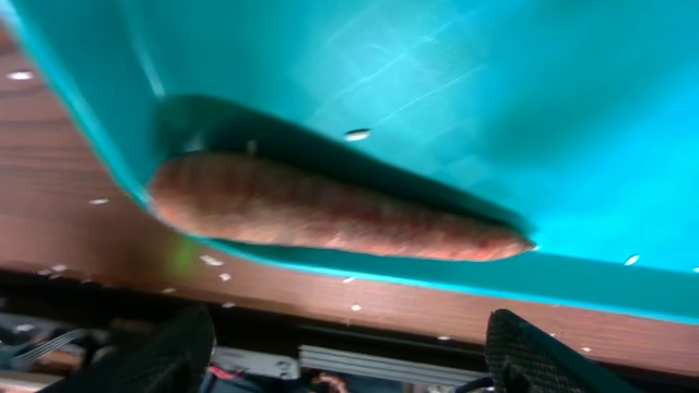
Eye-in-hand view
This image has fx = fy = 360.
1. how much distance between gripper fingers and the carrot stick at x=327, y=213
Give it in centimetres. Format: JSON
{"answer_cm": 3.2}
